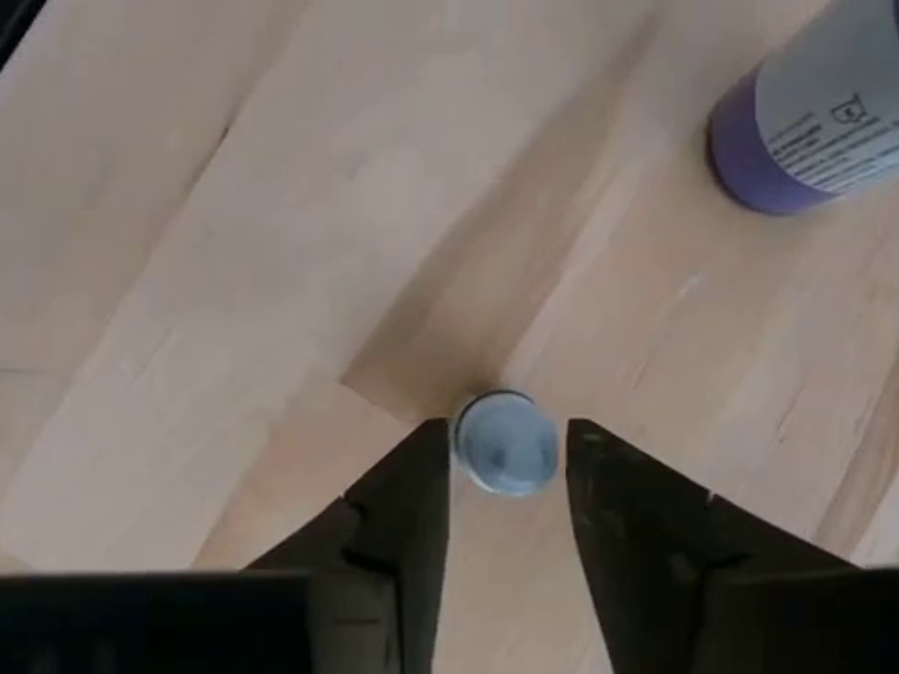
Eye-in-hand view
Measuring each object's horizontal distance from the right edge of the image, which is farther, the small bottle at column 504, row 444 or the purple bottle at column 868, row 98?
the small bottle
Explaining to a person looking back at the camera: is the small bottle at column 504, row 444 on their left or right relative to the purple bottle at column 868, row 98?
right
Scanning this photo from bottom to top, which do you reach first, the small bottle at column 504, row 444 or the purple bottle at column 868, row 98?
the small bottle
